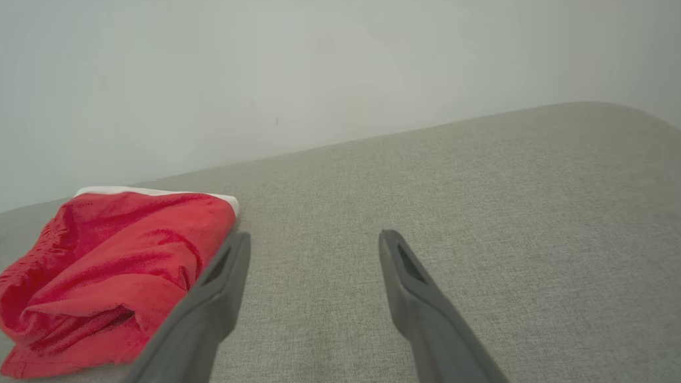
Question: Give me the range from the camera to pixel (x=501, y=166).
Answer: 30.7 cm

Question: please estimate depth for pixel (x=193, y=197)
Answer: 27.7 cm

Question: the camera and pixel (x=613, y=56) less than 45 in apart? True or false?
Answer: true

